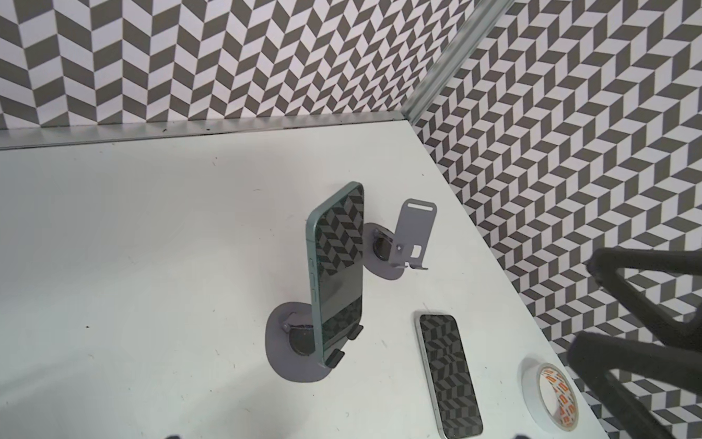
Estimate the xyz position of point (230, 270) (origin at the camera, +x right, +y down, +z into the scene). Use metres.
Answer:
(-0.130, 0.054, 0.373)

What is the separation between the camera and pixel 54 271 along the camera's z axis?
0.289 m

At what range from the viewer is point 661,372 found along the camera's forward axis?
12.6 centimetres

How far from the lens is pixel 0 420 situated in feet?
0.741

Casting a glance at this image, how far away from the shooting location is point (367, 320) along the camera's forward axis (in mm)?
430

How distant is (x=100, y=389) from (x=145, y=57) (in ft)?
0.967

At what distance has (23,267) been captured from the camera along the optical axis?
0.920 feet

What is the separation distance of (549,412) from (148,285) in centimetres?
52.8

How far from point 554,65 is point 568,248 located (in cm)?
27.6

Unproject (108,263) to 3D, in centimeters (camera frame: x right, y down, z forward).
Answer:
(-22.5, 4.0, 31.5)

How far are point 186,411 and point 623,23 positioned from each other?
68.8cm

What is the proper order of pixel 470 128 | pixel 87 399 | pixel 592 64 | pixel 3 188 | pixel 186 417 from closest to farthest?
pixel 87 399
pixel 186 417
pixel 3 188
pixel 592 64
pixel 470 128

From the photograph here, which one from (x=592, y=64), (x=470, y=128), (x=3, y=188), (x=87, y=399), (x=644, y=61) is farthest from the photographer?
(x=470, y=128)

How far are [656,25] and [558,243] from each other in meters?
0.304

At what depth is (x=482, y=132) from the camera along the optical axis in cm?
67.7

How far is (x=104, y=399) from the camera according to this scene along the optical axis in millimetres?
261

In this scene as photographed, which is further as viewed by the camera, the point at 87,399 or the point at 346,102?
the point at 346,102

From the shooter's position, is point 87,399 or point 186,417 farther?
point 186,417

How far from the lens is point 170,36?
0.359m

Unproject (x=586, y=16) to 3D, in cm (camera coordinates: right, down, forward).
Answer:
(33.5, -27.0, 54.2)

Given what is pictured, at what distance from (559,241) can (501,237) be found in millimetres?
97

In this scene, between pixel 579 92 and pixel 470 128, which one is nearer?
pixel 579 92

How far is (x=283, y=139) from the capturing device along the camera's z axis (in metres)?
0.524
